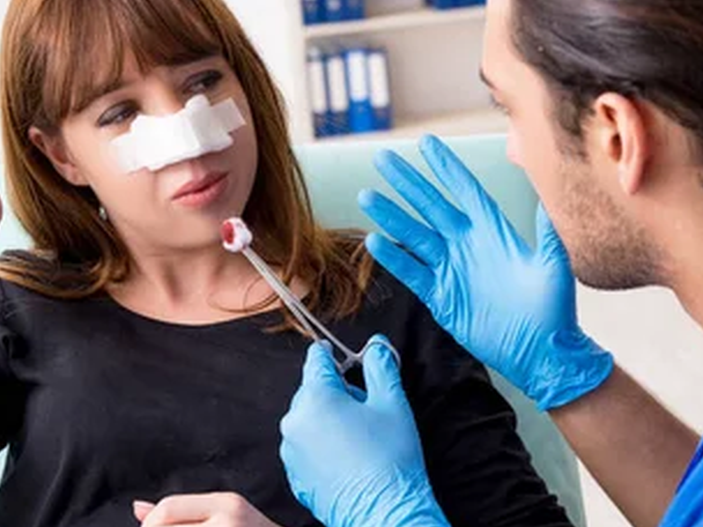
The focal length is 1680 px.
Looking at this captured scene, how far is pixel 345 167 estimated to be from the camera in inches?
70.8

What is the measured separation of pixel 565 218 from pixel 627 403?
306 millimetres

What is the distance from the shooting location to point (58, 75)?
149 centimetres

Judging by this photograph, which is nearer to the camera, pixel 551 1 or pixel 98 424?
pixel 551 1

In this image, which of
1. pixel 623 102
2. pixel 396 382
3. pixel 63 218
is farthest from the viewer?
pixel 63 218

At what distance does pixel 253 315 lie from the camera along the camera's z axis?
1509 millimetres

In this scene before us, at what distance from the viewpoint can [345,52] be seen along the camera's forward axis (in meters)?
4.86

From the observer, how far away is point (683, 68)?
39.6 inches

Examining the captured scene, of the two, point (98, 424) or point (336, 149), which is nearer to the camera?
point (98, 424)

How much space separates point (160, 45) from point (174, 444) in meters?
0.35

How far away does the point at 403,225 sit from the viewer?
1462mm

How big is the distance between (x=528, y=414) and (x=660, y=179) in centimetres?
68

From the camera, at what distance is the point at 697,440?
139 cm

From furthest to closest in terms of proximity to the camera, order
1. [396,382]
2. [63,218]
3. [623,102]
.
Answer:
[63,218], [396,382], [623,102]

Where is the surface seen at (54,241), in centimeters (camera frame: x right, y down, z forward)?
(-28, -2, 161)

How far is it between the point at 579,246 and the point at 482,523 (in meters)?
0.39

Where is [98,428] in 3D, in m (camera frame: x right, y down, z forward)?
(-0.22, 0.14, 1.44)

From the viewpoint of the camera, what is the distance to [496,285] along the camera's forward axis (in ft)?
4.70

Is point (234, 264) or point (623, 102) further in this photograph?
point (234, 264)

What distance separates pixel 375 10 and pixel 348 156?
3.34 meters

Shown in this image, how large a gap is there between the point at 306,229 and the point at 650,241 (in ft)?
1.73

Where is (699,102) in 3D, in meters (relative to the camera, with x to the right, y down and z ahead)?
(0.21, -0.10, 1.02)

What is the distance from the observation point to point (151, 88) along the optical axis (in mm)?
1497
